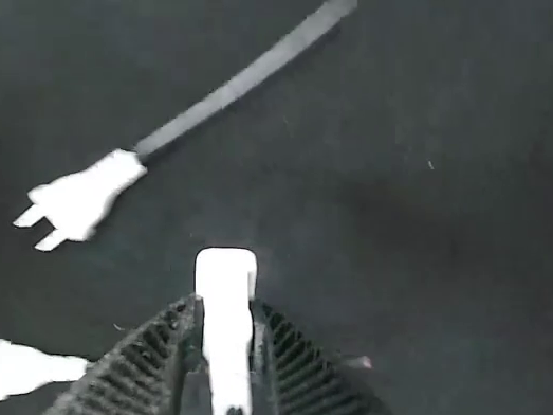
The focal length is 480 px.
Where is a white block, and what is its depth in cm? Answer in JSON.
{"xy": [225, 275], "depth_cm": 13.2}
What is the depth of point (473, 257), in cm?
20.2
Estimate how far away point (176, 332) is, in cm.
11.4
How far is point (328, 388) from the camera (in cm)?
9.6
